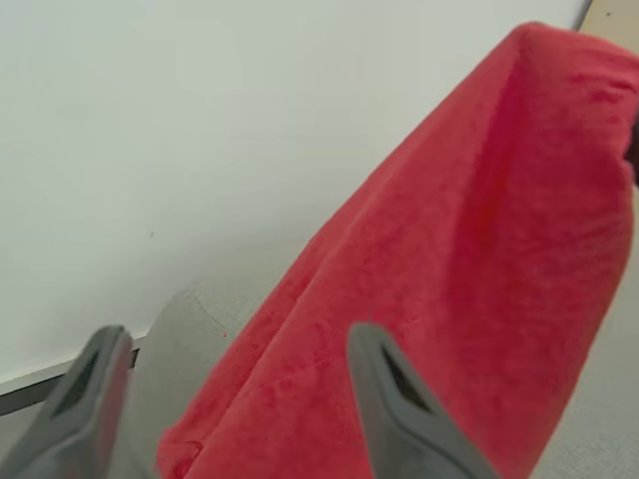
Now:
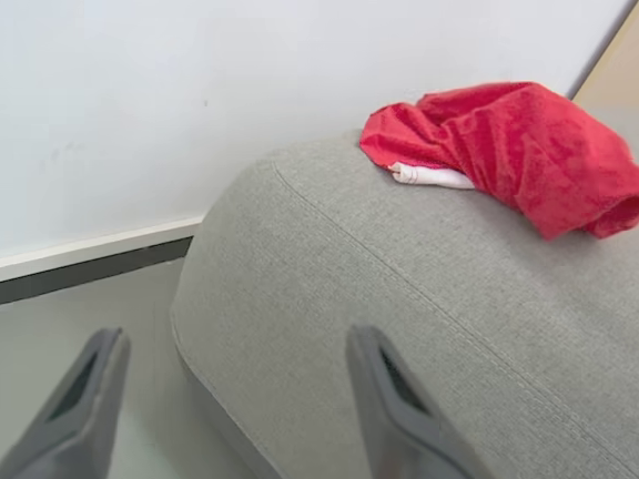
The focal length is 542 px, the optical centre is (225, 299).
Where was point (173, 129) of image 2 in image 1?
[120, 258]
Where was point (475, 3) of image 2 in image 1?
[382, 123]
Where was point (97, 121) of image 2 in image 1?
[50, 261]
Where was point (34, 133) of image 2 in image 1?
out of view
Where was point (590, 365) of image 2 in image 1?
hidden
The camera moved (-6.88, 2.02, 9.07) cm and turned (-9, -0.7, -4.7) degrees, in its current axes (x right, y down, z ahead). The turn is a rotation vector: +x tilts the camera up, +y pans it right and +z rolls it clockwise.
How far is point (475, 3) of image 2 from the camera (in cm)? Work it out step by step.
Same point in image 1: (382, 123)
Lens distortion: too large to triangulate
Depth ≈ 91.0 cm
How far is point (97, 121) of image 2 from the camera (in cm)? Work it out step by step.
Same point in image 1: (50, 261)
Lens distortion: small
Corrected for the turn = (50, 261) rotated by (9, 0.7, 4.7) degrees = (60, 160)
Disparity in y = 160 - 121 = 39 px
Pixels from centre = 160 - 299 = -139 px
Depth = (focal length * move down - pixels from centre * move ahead) / disparity = (542 * 2.02 - (-139) * 9.07) / 39 = (1094.84 - (-1260.73)) / 39 = 2355.57 / 39 = 60.4 cm
